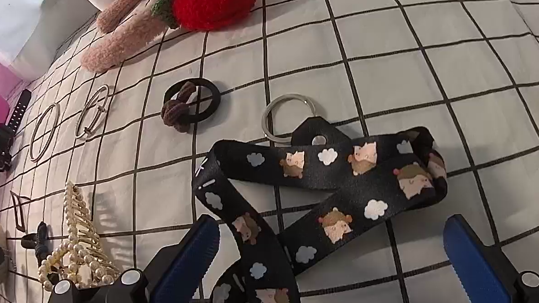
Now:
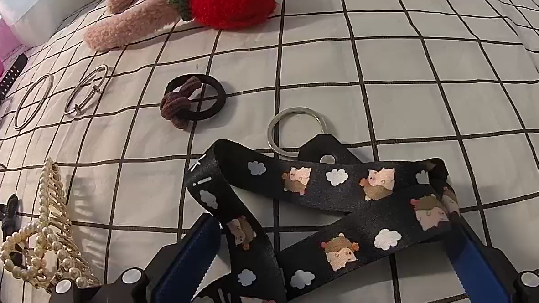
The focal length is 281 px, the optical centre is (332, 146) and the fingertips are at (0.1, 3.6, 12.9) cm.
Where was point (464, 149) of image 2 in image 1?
[452, 112]
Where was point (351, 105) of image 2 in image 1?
[337, 84]
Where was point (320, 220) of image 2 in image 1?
[316, 198]
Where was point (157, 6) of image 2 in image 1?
[143, 21]
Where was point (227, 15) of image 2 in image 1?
[210, 17]
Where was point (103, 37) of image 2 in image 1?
[98, 59]
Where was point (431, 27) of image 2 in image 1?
out of view
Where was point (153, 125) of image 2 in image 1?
[159, 133]
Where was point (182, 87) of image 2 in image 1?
[178, 94]
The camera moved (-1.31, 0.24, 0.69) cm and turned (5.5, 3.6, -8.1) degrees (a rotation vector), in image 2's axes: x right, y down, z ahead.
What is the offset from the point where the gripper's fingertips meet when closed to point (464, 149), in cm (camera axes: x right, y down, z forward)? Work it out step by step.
Same point in image 1: (452, 112)
Lens distortion: small
Without the rotation = (452, 112) rotated by (-5.5, -3.6, 8.1) degrees = (433, 155)
Disparity in x = 433 − 464 = -31 px
Pixels from centre = 433 − 332 = 101 px
Depth = (focal length × move right − pixels from centre × move ahead) / disparity = (281 × (-1.31) − 101 × 0.69) / (-31) = (-368.11 − 69.69) / (-31) = -437.8 / (-31) = 14.1 cm
Right of the camera ≈ 7.2 cm
Down from the camera ≈ 0.1 cm
Offset = (right, down, depth) − fingertips = (7.2, 0.1, 14.1) − (0.1, 3.6, 12.9) = (7.1, -3.5, 1.2) cm
Between the fingers? no
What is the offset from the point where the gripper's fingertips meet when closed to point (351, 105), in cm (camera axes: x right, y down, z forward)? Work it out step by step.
Same point in image 1: (337, 84)
Lens distortion: small
Without the rotation = (337, 84) rotated by (-5.5, -3.6, 8.1) degrees = (326, 112)
Disparity in x = 326 − 351 = -25 px
Pixels from centre = 326 − 332 = -6 px
Depth = (focal length × move right − pixels from centre × move ahead) / disparity = (281 × (-1.31) − (-6) × 0.69) / (-25) = (-368.11 − (-4.14)) / (-25) = -363.97 / (-25) = 14.6 cm
Right of the camera = (x − centre x) × depth / focal length = (351 − 332) × 14.6 / 281 = 1.0 cm
Down from the camera = (y − centre y) × depth / focal length = (105 − 146) × 14.6 / 281 = -2.1 cm
Offset = (right, down, depth) − fingertips = (1.0, -2.1, 14.6) − (0.1, 3.6, 12.9) = (0.9, -5.7, 1.7) cm
Between the fingers? no
